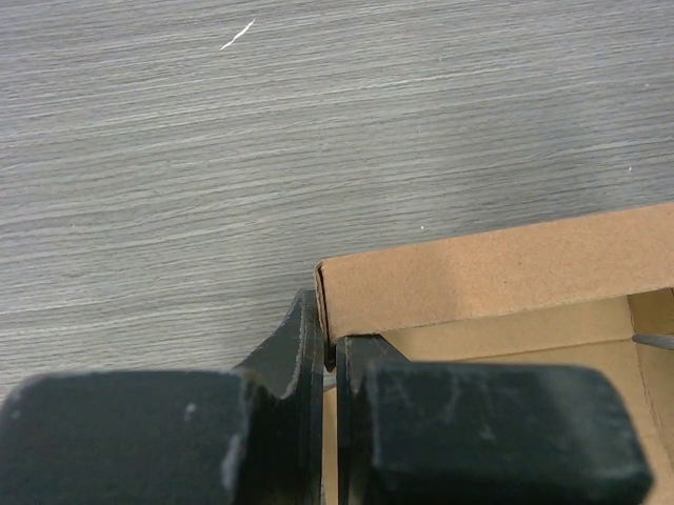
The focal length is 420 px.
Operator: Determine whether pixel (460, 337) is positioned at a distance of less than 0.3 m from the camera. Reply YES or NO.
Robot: YES
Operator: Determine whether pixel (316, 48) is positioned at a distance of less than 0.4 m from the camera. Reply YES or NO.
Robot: YES
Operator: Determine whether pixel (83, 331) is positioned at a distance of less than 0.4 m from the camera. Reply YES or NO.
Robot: YES
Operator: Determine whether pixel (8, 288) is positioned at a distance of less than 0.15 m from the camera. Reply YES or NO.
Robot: NO
